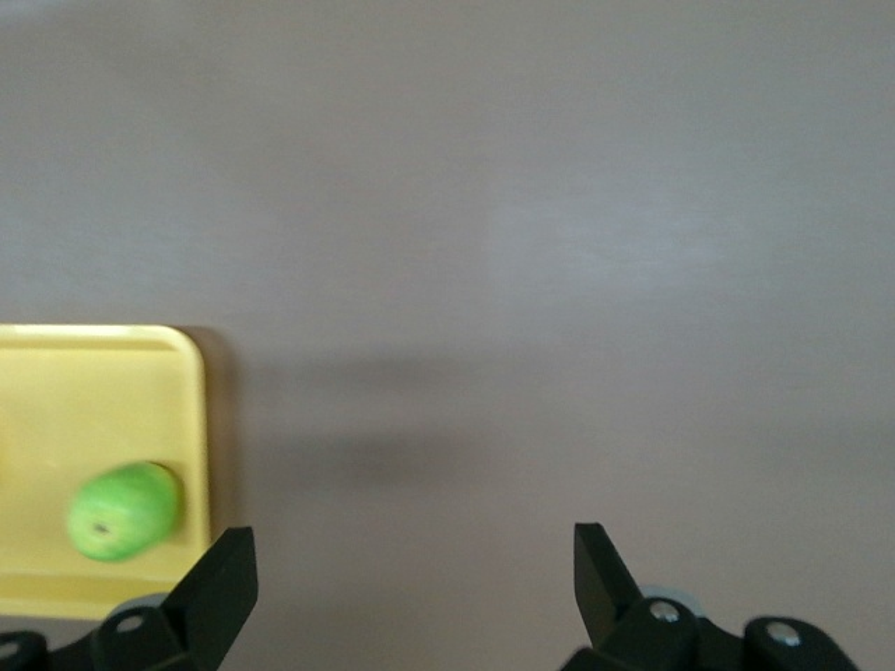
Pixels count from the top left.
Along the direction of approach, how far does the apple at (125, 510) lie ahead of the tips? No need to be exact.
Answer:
0.25 metres
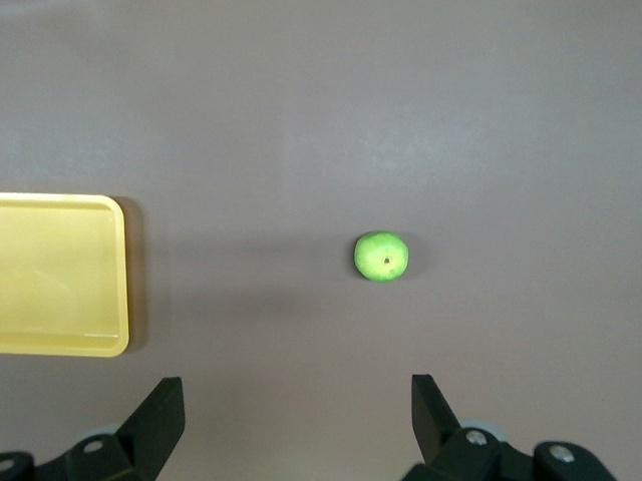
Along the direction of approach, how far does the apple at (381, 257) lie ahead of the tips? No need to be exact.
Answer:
0.38 metres
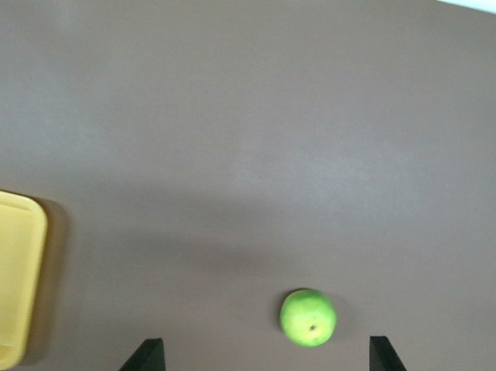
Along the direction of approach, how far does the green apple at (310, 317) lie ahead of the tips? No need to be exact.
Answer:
0.29 metres
